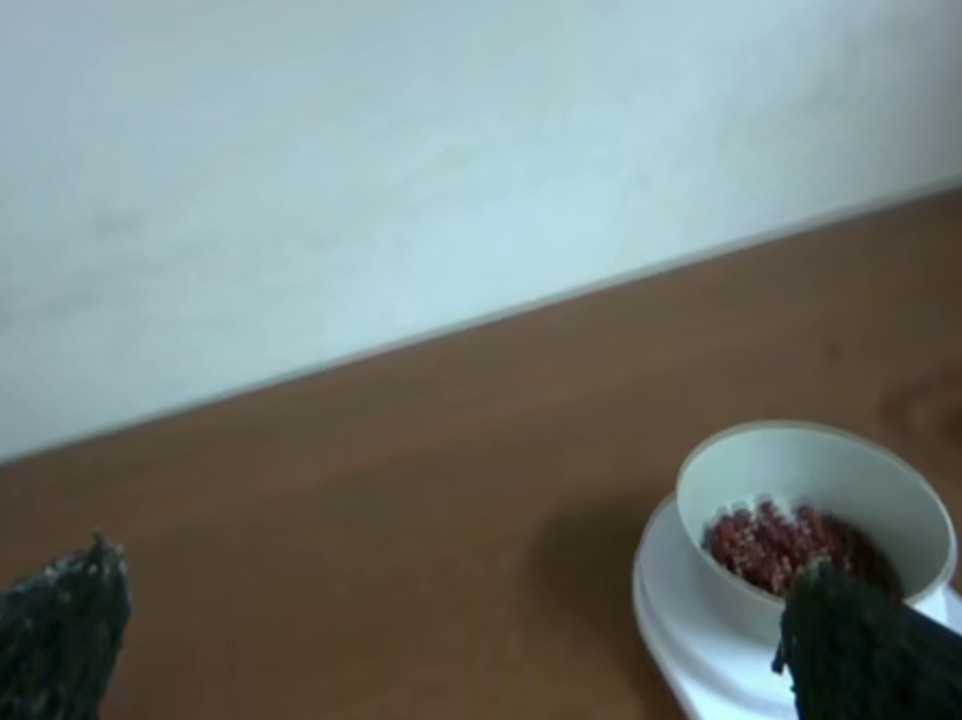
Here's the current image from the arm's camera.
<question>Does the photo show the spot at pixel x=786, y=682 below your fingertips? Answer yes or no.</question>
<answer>yes</answer>
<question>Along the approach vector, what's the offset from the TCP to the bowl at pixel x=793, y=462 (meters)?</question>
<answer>0.248</answer>
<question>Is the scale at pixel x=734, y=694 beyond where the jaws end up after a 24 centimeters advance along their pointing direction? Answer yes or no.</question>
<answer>no</answer>
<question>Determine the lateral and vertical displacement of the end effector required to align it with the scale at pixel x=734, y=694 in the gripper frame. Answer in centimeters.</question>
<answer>right 12.5, then down 21.6</answer>
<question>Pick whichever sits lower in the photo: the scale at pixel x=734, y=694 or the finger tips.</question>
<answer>the scale at pixel x=734, y=694</answer>
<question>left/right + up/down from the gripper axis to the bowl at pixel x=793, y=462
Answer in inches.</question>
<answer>right 7.1, then down 6.1</answer>
